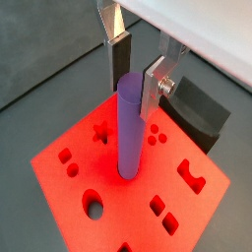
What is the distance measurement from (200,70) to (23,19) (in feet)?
1.54

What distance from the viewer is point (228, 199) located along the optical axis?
0.28m

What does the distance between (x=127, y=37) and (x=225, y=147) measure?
29.9 centimetres

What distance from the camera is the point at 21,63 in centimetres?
36.8

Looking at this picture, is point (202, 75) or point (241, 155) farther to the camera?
point (202, 75)

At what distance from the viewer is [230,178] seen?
0.30 metres

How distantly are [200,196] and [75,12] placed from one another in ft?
1.48

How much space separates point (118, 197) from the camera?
0.23 metres

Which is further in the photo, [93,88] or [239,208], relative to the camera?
[93,88]

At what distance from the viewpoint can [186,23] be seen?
2.47 inches

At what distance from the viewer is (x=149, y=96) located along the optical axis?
126mm

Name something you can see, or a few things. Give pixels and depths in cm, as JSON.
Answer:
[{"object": "red block", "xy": [126, 213], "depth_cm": 21.9}, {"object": "purple round peg", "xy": [128, 128], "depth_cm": 16.7}]

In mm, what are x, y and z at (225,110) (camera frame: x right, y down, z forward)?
(219, -26, 326)

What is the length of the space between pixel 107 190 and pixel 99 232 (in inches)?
1.75

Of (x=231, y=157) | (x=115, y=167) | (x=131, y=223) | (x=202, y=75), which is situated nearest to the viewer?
(x=131, y=223)

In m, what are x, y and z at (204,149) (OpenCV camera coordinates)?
(0.152, 0.031, 0.288)

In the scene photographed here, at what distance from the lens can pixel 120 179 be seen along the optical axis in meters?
0.24

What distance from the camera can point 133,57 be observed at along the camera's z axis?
457 mm
